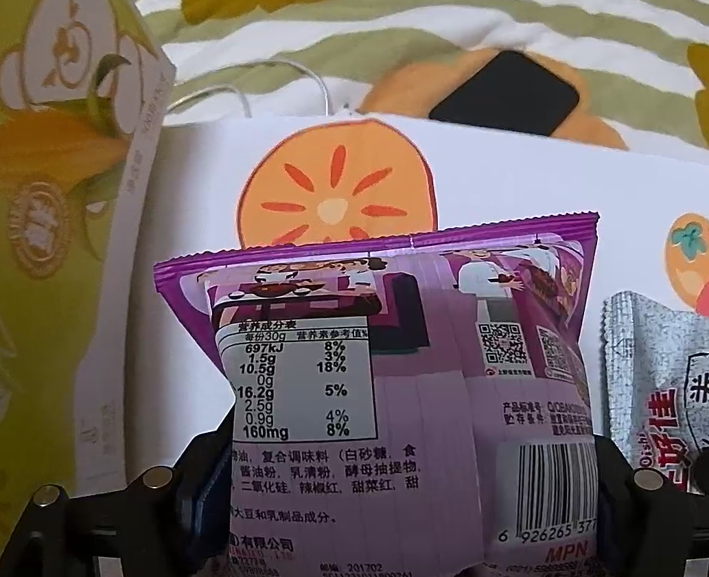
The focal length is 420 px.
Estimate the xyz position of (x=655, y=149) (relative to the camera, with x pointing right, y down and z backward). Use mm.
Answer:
(318, -152, -351)

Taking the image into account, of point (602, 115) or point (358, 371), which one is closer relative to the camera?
point (358, 371)

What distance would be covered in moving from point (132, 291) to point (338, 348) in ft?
0.46

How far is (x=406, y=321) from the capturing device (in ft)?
0.28

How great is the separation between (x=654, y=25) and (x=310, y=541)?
0.69 meters

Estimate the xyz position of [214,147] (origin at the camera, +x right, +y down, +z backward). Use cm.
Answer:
(-6.7, -6.6, -18.4)

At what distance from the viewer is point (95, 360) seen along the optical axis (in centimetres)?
14.0

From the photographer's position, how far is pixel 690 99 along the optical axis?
0.36 m

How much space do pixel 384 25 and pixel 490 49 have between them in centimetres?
12.1

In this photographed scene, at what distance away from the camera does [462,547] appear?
60 millimetres

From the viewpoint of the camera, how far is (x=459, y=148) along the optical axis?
0.16 m

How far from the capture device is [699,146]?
346 mm

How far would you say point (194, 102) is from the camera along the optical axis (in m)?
0.40

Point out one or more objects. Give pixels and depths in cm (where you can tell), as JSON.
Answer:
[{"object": "black phone", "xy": [505, 95], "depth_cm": 38.6}, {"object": "puffy purple foil snack bag", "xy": [399, 408], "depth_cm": 7.2}, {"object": "white cable", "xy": [325, 93]}]

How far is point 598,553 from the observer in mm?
58

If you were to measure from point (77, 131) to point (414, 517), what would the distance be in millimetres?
165

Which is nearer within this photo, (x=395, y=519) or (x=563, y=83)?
(x=395, y=519)

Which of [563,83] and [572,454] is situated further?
[563,83]
